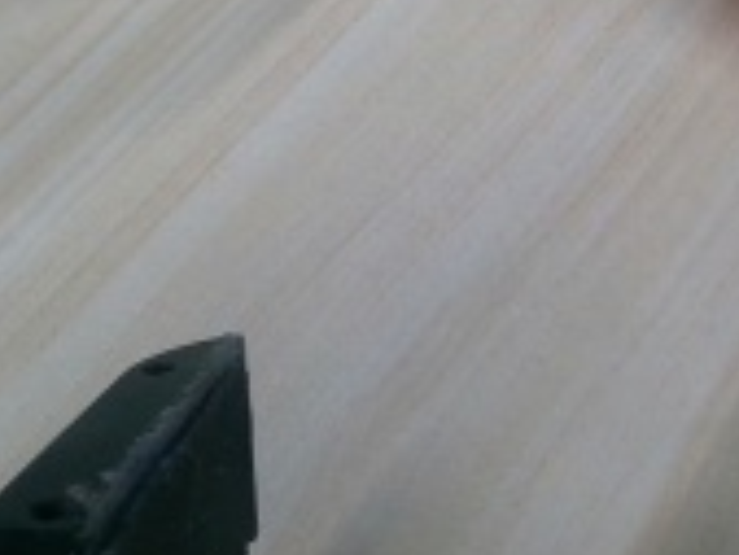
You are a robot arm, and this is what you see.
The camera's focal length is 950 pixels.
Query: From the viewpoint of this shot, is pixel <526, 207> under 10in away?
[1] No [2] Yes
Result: 2
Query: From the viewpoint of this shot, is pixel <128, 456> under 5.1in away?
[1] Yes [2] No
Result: 1
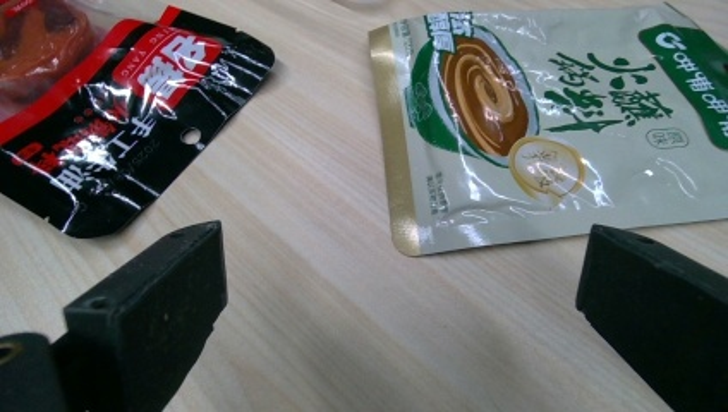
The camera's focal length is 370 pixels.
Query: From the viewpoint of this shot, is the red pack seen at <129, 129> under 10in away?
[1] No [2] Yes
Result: 2
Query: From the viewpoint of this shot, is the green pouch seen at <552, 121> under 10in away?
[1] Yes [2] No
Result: 1
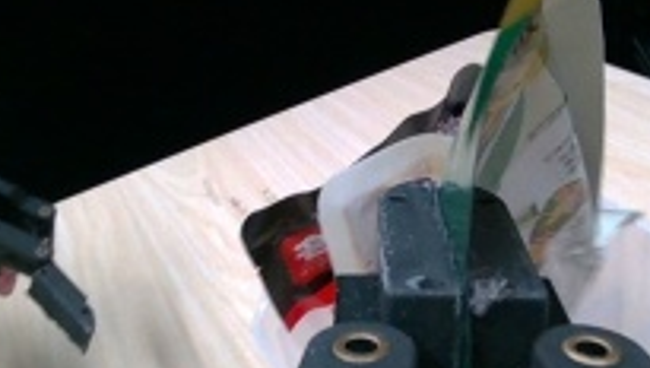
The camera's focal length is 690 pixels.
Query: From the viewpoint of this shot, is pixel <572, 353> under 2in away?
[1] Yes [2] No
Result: 2
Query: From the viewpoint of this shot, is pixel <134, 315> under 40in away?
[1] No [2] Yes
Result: 2
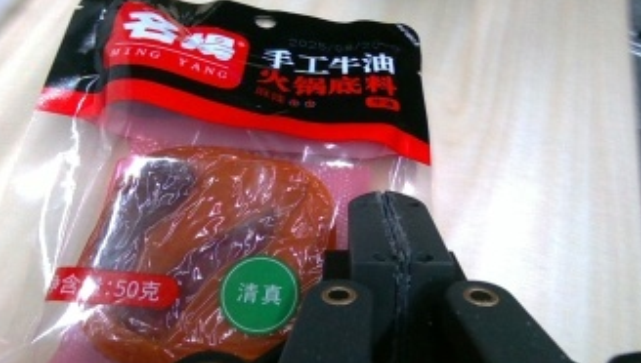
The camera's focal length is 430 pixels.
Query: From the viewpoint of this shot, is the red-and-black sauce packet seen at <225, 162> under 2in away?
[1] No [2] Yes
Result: 1
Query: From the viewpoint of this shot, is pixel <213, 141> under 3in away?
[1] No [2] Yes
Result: 1
